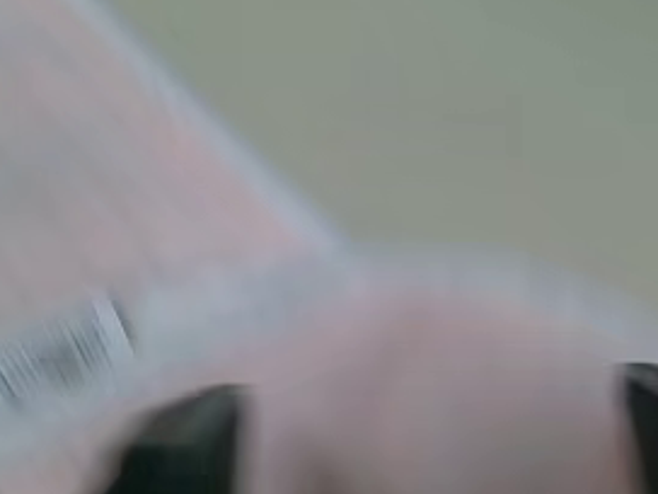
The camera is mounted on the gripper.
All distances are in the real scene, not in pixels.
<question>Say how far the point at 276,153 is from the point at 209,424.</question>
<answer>About 12.9 cm.</answer>
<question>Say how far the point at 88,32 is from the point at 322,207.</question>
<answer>About 8.1 cm.</answer>
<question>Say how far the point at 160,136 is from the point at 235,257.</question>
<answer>About 4.2 cm.</answer>
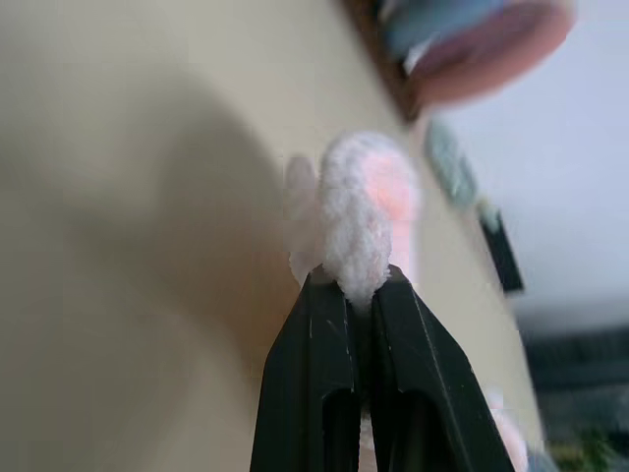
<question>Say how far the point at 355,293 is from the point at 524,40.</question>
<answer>About 44.4 cm.</answer>
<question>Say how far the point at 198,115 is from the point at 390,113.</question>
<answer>About 32.3 cm.</answer>
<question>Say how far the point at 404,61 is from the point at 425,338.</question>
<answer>About 44.2 cm.</answer>
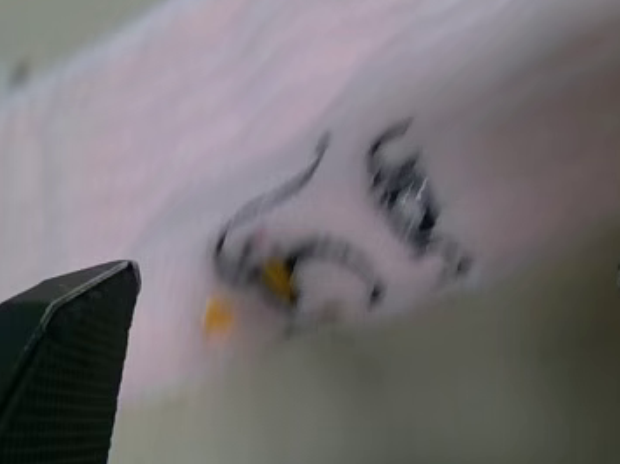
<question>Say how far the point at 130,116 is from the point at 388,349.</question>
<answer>About 11.1 cm.</answer>
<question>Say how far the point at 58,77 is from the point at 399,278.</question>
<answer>About 15.5 cm.</answer>
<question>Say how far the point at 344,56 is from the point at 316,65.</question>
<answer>About 0.8 cm.</answer>
